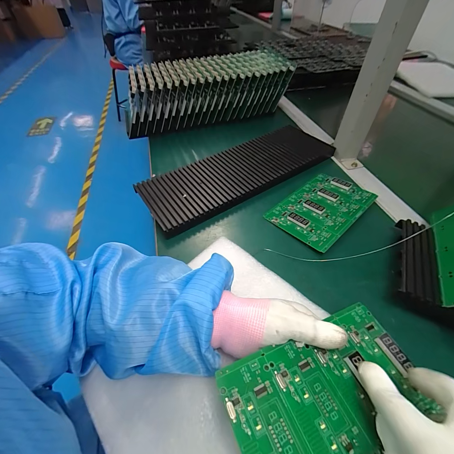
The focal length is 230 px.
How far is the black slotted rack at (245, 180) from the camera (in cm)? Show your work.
Endpoints: (150, 213), (309, 134)
True size ≈ 36.2 cm
Size in the image = √((309 - 150)² + (213 - 134)²) = 178 px
Depth = focal length · true size / size in the image = 230 · 36.2 / 178 = 46.8 cm
